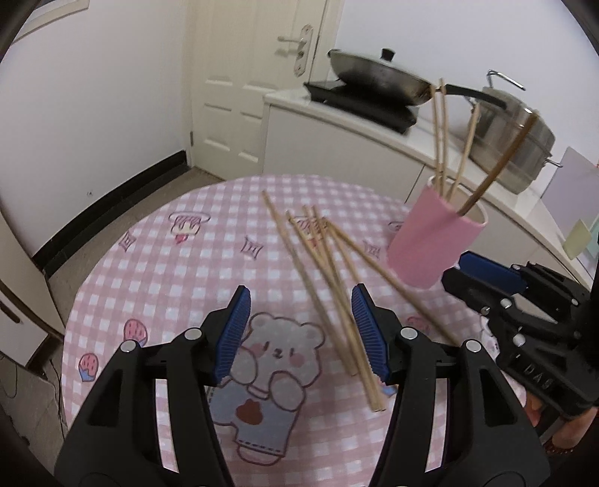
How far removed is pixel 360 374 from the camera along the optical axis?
6.60 inches

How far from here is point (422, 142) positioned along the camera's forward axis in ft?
1.510

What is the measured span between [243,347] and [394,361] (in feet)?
0.467

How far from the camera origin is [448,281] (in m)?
0.132

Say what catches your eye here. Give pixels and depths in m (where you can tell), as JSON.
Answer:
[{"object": "steel pot", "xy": [529, 156]}, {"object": "wok", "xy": [378, 79], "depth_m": 0.444}, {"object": "pink cup", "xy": [434, 240], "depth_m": 0.203}, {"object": "round pink checked table", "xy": [157, 285], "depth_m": 0.192}, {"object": "white door", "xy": [255, 75], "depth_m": 0.952}, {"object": "white counter", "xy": [374, 131], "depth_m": 0.427}]

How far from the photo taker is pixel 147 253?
21.3cm

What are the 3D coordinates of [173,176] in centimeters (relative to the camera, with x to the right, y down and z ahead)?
(-92.1, -39.0, 144.7)

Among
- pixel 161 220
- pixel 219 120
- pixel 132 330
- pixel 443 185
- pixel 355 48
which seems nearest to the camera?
pixel 132 330

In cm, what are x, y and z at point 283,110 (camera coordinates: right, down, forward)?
(-4.1, -28.2, 49.0)

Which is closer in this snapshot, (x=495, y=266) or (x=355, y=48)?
(x=495, y=266)

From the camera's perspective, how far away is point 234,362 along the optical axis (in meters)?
0.160

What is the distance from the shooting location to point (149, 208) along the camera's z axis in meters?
1.198

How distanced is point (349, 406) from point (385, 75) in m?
0.601

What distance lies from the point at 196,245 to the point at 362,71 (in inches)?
20.60

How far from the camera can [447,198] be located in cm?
23.2

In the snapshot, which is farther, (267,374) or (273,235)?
(273,235)

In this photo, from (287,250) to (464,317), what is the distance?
0.237 metres

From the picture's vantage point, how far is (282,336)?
185mm
